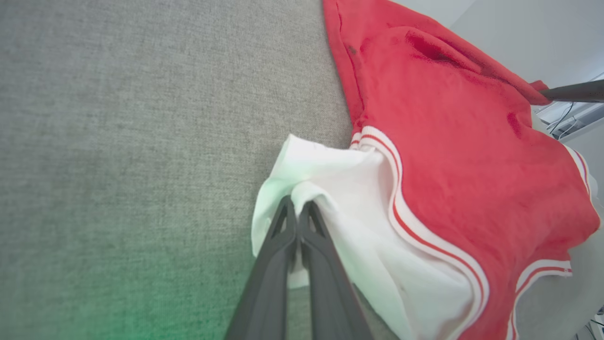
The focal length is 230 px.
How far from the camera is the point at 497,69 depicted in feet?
0.90

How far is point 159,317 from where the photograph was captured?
79 millimetres

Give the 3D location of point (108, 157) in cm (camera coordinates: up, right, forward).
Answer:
(0.1, -7.5, 8.8)

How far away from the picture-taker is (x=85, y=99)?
0.09 meters

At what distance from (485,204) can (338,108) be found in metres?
0.13

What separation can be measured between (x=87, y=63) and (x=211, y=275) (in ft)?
0.35

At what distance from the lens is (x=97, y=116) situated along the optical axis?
9.2 centimetres

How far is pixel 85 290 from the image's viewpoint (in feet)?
0.24

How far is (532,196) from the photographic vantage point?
203 mm

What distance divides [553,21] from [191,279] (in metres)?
1.06

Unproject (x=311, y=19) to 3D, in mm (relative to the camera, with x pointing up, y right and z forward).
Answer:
(115, 7, 187)

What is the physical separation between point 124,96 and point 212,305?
9.5 cm

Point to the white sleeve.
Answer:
[348, 189]

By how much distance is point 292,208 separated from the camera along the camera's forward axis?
0.08 m

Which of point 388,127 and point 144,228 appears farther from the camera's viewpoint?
point 388,127

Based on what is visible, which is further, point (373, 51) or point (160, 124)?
point (373, 51)

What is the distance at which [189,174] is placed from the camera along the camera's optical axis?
9.9 cm

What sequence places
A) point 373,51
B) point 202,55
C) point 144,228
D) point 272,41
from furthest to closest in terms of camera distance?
point 373,51 → point 272,41 → point 202,55 → point 144,228
